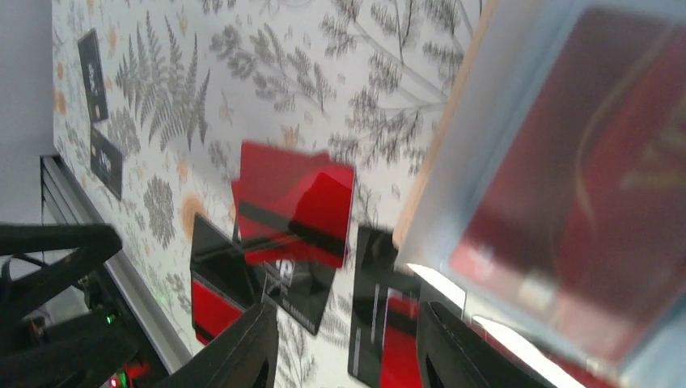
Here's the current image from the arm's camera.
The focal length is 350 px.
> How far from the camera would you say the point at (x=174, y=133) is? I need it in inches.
Maybe 10.3 inches.
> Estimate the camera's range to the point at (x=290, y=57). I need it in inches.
That's 7.0 inches.
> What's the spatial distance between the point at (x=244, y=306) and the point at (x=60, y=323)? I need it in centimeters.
23.8 centimeters
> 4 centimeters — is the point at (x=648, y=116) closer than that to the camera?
no
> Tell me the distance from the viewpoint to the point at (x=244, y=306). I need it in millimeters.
Roughly 233 millimeters.
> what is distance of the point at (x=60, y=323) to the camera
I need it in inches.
Close to 13.2 inches.
